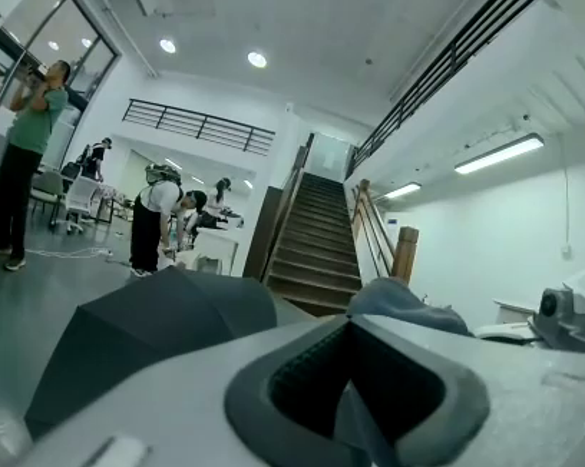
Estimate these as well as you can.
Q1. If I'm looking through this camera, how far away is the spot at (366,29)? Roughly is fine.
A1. The spot at (366,29) sits about 332cm away.

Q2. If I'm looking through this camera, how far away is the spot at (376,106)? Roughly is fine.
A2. The spot at (376,106) sits about 554cm away.

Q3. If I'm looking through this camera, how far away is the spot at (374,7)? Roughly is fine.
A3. The spot at (374,7) sits about 275cm away.

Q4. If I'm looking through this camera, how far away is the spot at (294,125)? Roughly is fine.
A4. The spot at (294,125) sits about 212cm away.

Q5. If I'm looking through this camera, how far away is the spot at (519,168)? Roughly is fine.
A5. The spot at (519,168) sits about 161cm away.

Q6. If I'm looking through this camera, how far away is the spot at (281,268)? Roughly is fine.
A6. The spot at (281,268) sits about 276cm away.

